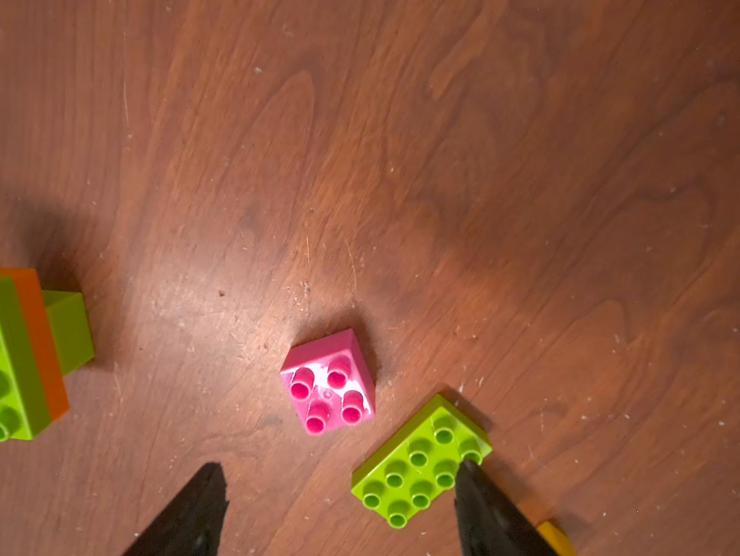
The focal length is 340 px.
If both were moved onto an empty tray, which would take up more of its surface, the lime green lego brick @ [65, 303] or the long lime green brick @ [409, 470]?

the long lime green brick

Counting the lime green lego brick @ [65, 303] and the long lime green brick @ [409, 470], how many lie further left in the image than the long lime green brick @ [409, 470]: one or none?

one

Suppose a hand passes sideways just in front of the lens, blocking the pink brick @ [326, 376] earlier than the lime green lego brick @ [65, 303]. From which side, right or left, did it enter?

right

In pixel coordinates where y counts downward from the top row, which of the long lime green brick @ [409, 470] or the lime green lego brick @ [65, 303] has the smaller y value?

the lime green lego brick

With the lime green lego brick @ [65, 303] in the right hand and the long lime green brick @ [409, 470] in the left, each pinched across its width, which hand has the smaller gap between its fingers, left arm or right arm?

right arm

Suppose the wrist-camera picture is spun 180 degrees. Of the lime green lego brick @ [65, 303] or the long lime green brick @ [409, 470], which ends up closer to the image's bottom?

the lime green lego brick

